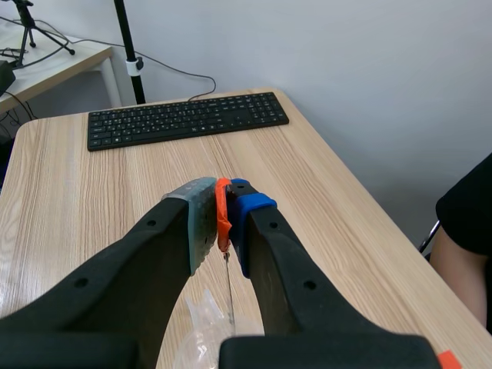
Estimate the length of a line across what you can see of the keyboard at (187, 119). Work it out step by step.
Actual size ~ 41.4 cm
Endpoints: (88, 132), (281, 107)
Size in pixels = sqrt((281 - 88)**2 + (132 - 107)**2) = 195 px
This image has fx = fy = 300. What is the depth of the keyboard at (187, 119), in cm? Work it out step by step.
Depth = focal length * actual size / size in pixels = 300 * 41.4 / 195 = 63.7 cm
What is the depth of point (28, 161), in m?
0.548
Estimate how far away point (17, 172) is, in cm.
52.7
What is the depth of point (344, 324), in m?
0.056
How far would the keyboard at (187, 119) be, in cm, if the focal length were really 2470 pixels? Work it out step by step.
Depth = focal length * actual size / size in pixels = 2470 * 41.4 / 195 = 524.4 cm
